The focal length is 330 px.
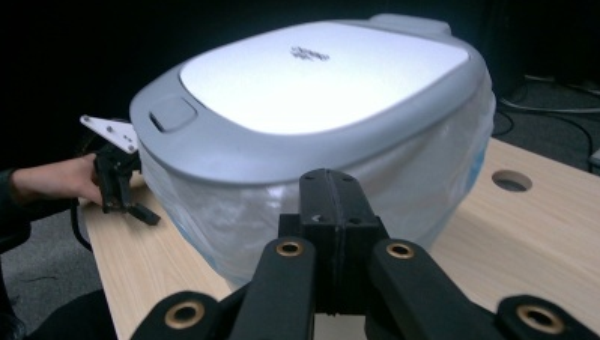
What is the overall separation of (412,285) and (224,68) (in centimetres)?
19.7

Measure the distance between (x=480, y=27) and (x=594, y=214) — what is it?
129.3 cm

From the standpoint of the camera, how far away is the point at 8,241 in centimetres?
46.2

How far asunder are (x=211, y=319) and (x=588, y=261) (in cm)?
44.5

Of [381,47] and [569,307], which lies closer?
[381,47]

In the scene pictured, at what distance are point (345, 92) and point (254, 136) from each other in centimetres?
5.6

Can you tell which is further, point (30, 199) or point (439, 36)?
point (30, 199)

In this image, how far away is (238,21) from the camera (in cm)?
95.7

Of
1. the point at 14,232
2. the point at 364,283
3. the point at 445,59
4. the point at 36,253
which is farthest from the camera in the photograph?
the point at 36,253

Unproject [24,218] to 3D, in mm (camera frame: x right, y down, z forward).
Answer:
(-414, 74, 479)

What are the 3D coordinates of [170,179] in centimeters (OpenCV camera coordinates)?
(-6.2, 0.5, 15.4)

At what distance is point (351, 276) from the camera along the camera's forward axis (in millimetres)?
79

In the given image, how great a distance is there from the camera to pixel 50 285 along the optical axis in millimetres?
1294

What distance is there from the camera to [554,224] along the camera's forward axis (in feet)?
1.291

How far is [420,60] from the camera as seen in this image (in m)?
0.194

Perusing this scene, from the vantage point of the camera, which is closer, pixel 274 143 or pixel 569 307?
pixel 274 143

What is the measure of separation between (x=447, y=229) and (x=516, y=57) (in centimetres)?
175.1

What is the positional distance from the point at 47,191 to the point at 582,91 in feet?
8.031

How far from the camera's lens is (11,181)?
45.5 cm

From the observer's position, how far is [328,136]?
0.145m

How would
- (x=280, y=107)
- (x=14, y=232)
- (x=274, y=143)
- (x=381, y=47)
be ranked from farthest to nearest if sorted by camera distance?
(x=14, y=232)
(x=381, y=47)
(x=280, y=107)
(x=274, y=143)

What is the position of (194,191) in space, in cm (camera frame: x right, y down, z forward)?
(-4.7, 1.0, 14.6)

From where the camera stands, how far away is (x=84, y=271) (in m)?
1.333
